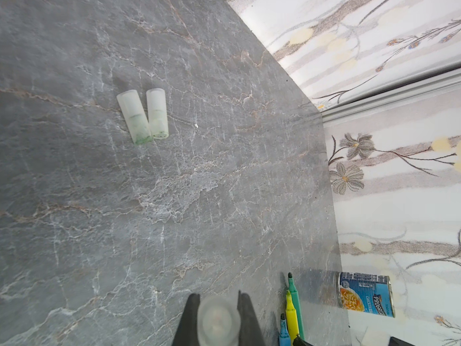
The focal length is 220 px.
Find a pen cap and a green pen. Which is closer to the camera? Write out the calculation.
Pen cap: pixel (218, 315), depth ≈ 7.8 cm
Green pen: pixel (291, 281), depth ≈ 34.0 cm
Comparison: 7.8 < 34.0
Closer to the camera: pen cap
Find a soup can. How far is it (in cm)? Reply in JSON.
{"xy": [363, 290], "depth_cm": 53.2}
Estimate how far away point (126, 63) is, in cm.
17.6
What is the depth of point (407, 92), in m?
0.641
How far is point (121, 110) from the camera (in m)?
0.166
